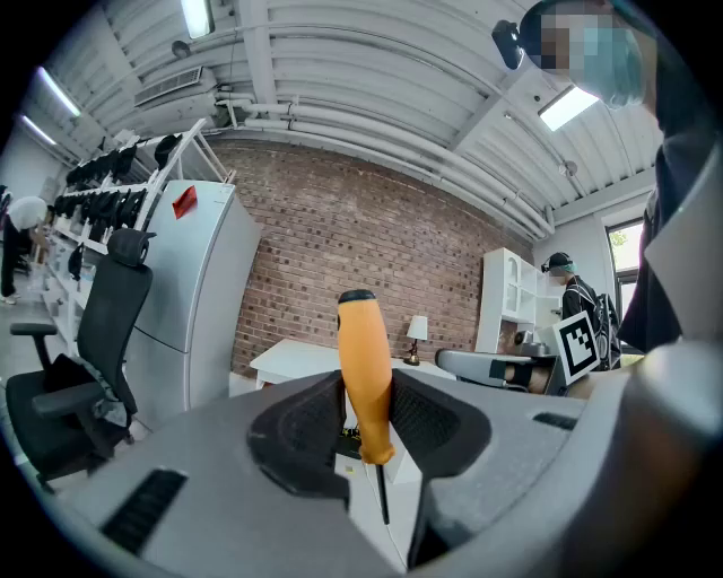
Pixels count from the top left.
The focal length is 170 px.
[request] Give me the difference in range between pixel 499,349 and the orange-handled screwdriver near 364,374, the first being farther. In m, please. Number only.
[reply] 1.56
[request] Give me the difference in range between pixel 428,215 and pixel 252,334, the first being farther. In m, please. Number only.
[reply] 0.43
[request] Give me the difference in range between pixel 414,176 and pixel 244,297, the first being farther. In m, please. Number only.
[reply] 0.44
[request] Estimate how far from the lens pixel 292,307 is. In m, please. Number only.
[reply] 1.26
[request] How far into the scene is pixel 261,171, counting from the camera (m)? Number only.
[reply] 1.29
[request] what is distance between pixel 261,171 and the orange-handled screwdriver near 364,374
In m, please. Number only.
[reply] 1.92
